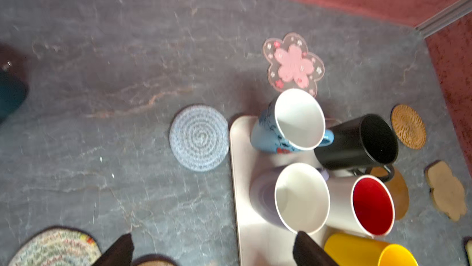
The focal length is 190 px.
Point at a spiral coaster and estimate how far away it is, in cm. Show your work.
Location: (199, 132)
Edges: (199, 105), (199, 171)
Size in pixels = 171 - 105 = 66 px
Real size ~ 10.8 cm
Depth = focal length * real size / size in pixels = 190 * 10.8 / 66 = 31.1 cm
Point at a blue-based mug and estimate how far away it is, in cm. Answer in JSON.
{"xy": [304, 123], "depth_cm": 29.9}
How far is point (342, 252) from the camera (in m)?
0.30
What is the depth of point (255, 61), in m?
0.40
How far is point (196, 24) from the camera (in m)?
0.39
